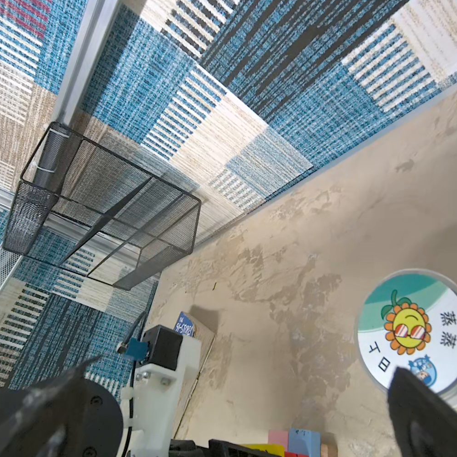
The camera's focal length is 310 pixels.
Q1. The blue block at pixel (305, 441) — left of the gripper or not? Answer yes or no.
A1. no

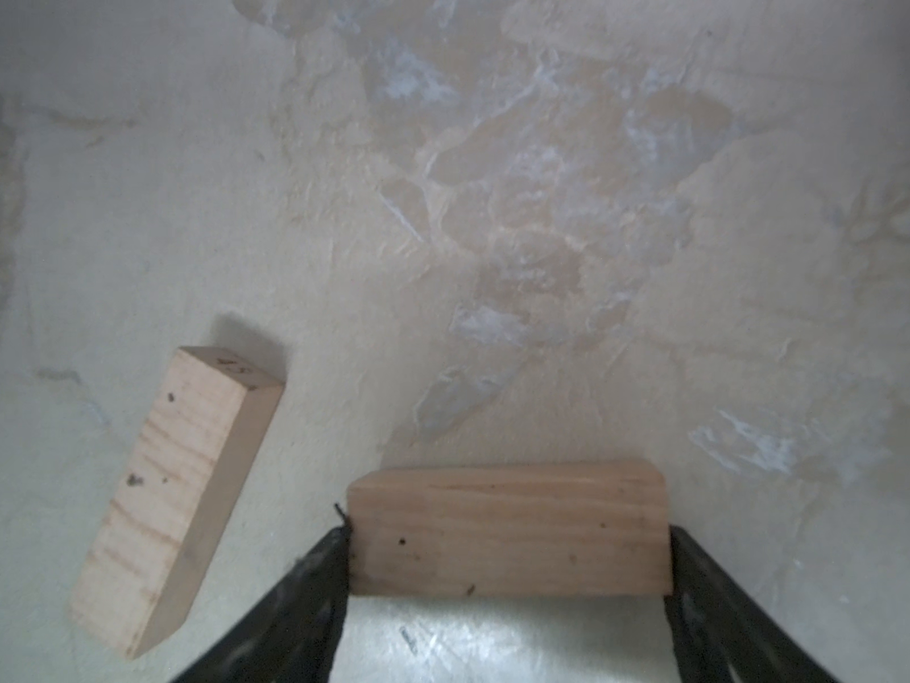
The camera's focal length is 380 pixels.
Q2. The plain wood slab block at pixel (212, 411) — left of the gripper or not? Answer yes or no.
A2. yes

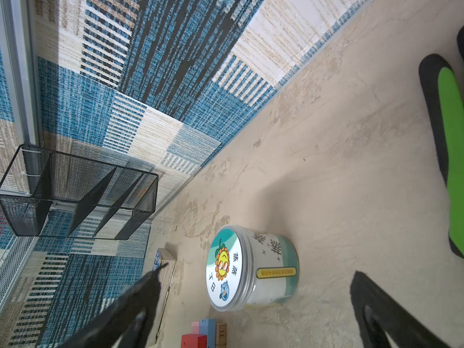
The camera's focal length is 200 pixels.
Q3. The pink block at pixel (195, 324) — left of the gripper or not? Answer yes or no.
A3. yes

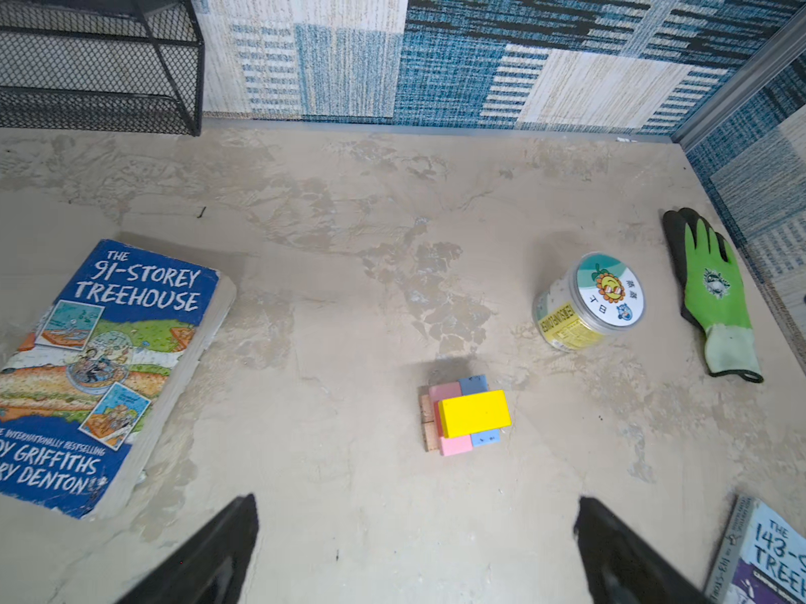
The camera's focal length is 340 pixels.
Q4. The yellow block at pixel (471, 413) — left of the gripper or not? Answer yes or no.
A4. no

